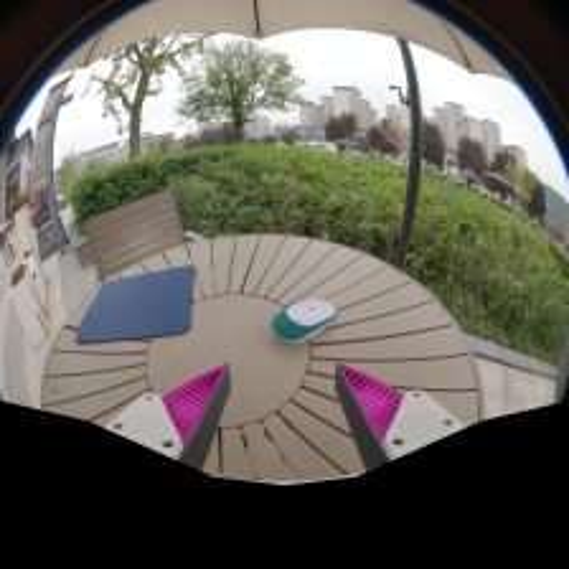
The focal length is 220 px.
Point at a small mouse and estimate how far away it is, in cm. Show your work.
Pixel: (298, 323)
Opposite edges: (294, 305), (314, 335)
Apparent size = √((314 - 294)² + (335 - 305)²) = 36 px
Physical size ≈ 5.2 cm
Depth = focal length · physical size / apparent size = 220 · 5.2 / 36 = 31.8 cm
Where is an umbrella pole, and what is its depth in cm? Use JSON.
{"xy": [412, 181], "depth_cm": 63.1}
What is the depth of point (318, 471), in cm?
15.7
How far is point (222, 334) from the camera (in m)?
0.32
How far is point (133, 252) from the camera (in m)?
0.82
